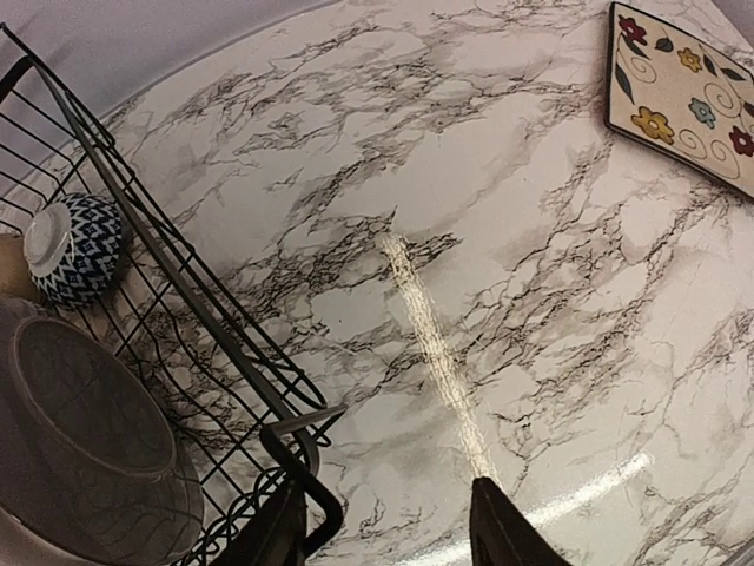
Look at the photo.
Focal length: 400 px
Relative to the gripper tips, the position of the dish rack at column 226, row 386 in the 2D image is higher.
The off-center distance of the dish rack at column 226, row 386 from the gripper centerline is 127 millimetres to the left.
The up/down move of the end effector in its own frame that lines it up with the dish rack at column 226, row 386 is 104 millimetres down.
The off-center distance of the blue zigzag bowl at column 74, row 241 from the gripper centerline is 262 millimetres to the left.
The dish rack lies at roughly 294 millimetres from the camera.
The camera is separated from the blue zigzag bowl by 262 millimetres.
